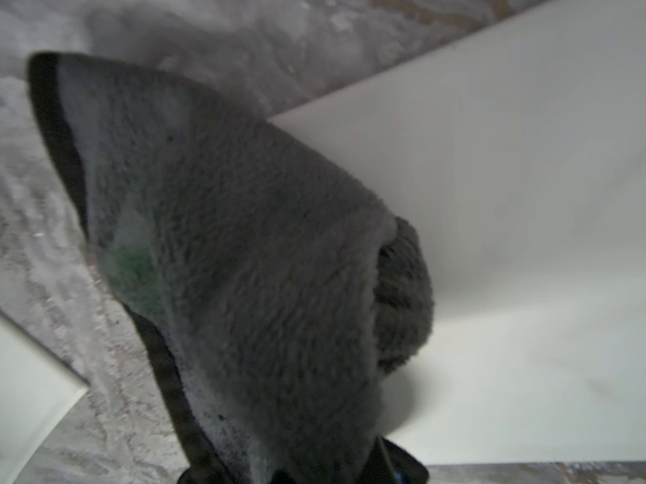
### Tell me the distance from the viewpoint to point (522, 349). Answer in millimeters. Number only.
97

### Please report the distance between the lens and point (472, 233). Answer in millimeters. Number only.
87

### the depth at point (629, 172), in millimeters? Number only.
71

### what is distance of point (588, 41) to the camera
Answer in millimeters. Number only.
65

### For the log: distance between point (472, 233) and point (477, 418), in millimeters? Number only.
78

